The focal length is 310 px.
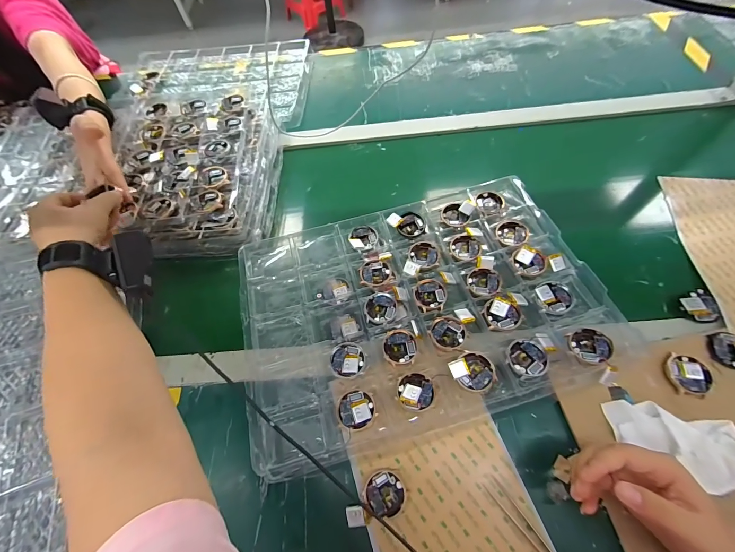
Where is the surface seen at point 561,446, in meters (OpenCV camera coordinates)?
(0.214, 0.188, 0.344)

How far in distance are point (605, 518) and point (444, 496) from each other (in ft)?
0.517

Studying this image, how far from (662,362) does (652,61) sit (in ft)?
2.174

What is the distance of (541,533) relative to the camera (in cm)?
31.0

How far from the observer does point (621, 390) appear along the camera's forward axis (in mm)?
356

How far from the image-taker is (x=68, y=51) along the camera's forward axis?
0.528 m

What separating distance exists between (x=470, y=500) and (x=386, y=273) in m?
0.279

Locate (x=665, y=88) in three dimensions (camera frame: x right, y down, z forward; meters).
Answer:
(0.573, -0.360, 0.601)

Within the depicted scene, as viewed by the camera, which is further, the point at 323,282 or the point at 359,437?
the point at 323,282

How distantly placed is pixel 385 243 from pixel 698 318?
0.410 metres

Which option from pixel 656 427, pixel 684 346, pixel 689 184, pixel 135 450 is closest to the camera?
pixel 135 450

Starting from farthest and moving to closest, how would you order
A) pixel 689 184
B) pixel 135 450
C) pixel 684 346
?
pixel 689 184
pixel 684 346
pixel 135 450

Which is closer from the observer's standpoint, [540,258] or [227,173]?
[540,258]

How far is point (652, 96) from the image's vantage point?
23.70 inches

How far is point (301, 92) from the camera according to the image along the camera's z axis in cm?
66.8

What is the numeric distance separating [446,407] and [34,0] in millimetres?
980

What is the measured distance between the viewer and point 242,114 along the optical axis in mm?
559

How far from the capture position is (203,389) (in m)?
0.404

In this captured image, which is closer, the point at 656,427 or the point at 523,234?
the point at 656,427

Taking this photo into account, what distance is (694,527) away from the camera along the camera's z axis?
23.1cm

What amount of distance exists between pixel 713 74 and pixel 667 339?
61.6 cm

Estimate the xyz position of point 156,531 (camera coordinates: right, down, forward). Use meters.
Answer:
(-0.121, 0.146, 0.179)

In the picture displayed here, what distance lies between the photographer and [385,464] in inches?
13.77
